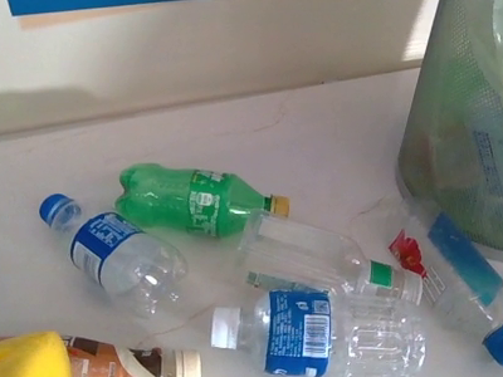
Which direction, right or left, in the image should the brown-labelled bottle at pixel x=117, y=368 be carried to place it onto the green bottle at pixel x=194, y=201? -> right
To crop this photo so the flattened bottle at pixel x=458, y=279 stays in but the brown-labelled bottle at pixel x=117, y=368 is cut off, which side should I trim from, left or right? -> left
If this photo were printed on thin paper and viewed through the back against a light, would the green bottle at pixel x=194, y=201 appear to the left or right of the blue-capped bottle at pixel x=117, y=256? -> left
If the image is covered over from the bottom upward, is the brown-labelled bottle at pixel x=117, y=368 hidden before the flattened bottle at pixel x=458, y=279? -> yes
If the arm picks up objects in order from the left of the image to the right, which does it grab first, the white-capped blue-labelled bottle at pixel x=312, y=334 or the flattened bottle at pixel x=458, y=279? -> the white-capped blue-labelled bottle
